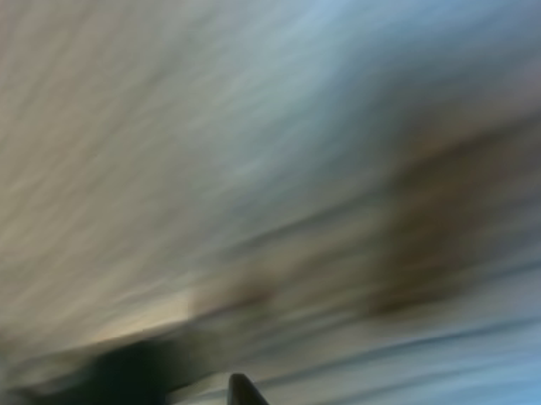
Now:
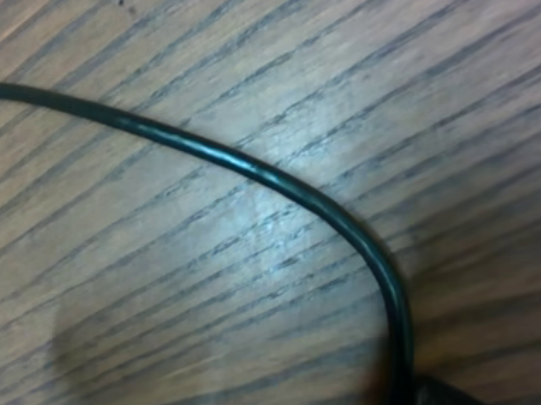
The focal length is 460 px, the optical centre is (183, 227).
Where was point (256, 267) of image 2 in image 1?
out of view
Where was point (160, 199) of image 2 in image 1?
out of view
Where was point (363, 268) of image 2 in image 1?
out of view
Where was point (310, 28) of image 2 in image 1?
out of view
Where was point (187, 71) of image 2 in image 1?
out of view
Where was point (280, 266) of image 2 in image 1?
out of view
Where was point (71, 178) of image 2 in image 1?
out of view
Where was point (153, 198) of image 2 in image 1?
out of view
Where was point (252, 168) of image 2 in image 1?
out of view
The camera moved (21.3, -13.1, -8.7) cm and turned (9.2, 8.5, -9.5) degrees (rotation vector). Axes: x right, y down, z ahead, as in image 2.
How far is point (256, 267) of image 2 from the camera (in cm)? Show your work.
In image 1: out of view, so can't triangulate
Depth by eye ≈ 10.9 cm
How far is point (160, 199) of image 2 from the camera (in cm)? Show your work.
In image 1: out of view, so can't triangulate
Depth by eye ≈ 11.6 cm
